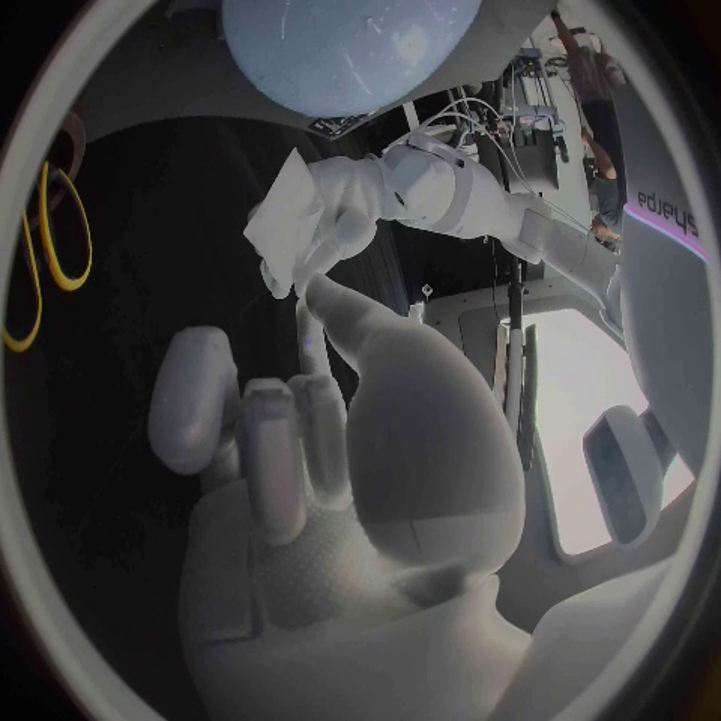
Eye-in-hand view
The point at x=443, y=290 and the point at x=391, y=262: distance? I need it in m.
Answer: About 1.00 m
How much larger is the depth of the point at x=460, y=286 than that of the point at x=211, y=272? I need it in m.
Answer: About 2.10 m
Distance from camera to the point at x=443, y=290 minus distance to the point at x=518, y=410: what is it? I need it in m.
Answer: About 2.24 m
What is the true 3D distance from the point at x=236, y=262 to the point at x=485, y=316? I need it in m.
Answer: About 2.51 m
How far is it from the point at x=518, y=410 over to the point at x=460, y=286? I need it in m.
Answer: About 2.55 m
Is the point at x=391, y=262 more remote from the camera than the point at x=236, y=262?
Answer: Yep
what depth is the point at x=485, y=316 at
I need it in m.
Answer: About 2.11 m
